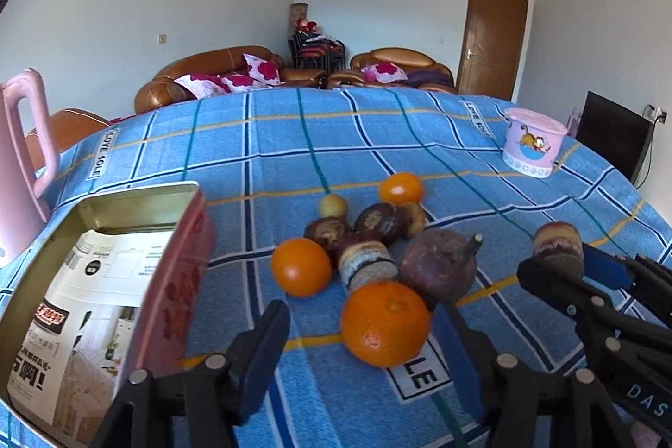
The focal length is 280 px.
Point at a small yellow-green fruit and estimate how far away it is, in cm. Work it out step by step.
Location: (333, 205)
Opposite edges: (318, 205), (347, 207)
Span in pixels = sqrt((347 - 318)**2 + (207 - 205)**2) = 29 px
Physical span ~ 2.4 cm
Depth = focal length * physical span / span in pixels = 280 * 2.4 / 29 = 23.2 cm
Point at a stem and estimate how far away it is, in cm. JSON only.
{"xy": [471, 248], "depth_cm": 14.7}
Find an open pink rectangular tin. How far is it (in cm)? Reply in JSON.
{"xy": [151, 314], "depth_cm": 10.6}
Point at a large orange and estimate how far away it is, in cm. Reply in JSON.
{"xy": [386, 324], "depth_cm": 12.8}
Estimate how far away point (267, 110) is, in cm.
35.8
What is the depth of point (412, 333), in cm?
13.1
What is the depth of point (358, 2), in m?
3.11
